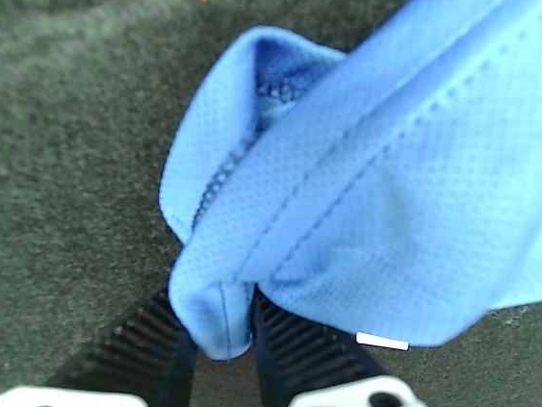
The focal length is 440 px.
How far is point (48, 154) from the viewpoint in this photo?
0.333 ft

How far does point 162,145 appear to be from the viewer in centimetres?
10.3

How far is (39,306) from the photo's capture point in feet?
0.42

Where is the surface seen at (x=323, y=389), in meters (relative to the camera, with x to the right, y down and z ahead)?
(0.009, 0.033, 0.078)

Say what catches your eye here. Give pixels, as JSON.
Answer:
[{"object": "small white tag", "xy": [382, 342]}]

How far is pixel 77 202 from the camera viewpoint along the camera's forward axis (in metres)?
0.11

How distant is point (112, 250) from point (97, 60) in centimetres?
5.2

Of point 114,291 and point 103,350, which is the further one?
point 114,291

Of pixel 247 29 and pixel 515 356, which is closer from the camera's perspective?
pixel 247 29

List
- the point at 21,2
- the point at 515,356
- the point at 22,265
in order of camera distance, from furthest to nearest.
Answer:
the point at 515,356, the point at 22,265, the point at 21,2

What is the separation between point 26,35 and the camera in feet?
0.28

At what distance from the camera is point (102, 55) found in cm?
9.1

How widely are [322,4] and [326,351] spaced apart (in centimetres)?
7.2

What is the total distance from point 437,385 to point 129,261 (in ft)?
0.44

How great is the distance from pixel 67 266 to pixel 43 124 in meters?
0.04

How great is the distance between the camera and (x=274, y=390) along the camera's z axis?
0.08 meters

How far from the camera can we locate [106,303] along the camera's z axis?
0.13 m

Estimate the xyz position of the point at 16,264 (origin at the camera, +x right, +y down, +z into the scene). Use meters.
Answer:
(-0.069, 0.017, 0.119)
